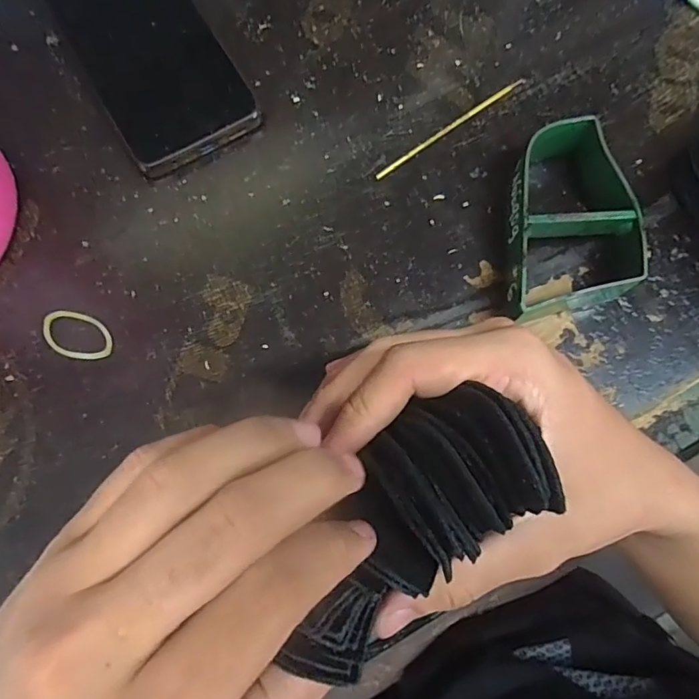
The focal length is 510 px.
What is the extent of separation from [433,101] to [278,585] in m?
0.27

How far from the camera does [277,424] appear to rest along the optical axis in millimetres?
148

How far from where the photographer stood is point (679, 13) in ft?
1.02

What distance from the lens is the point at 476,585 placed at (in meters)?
0.16

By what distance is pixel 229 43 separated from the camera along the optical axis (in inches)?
11.57

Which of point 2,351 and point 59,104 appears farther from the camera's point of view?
point 59,104

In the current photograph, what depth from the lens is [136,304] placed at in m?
0.26

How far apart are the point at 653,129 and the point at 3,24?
378 mm

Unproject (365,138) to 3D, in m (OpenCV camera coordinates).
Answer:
(0.009, -0.117, 0.282)

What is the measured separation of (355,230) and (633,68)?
0.645 feet

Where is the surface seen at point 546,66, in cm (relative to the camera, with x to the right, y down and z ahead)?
(11.6, -16.7, 29.9)

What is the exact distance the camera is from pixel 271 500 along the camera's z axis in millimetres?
123

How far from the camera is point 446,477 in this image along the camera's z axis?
157 millimetres

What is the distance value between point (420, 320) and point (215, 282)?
0.11m

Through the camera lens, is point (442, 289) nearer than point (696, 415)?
Yes

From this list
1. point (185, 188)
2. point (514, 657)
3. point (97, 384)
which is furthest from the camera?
point (514, 657)

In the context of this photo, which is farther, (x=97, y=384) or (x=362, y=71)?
(x=362, y=71)

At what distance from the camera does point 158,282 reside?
259 millimetres

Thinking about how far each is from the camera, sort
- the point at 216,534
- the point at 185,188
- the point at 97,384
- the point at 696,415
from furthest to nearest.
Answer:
the point at 696,415 > the point at 185,188 > the point at 97,384 > the point at 216,534

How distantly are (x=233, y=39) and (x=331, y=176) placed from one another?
0.11 metres

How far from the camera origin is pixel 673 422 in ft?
1.78

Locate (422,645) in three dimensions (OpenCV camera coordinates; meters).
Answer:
(0.065, 0.264, 0.451)

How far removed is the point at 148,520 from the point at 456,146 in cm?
24.7
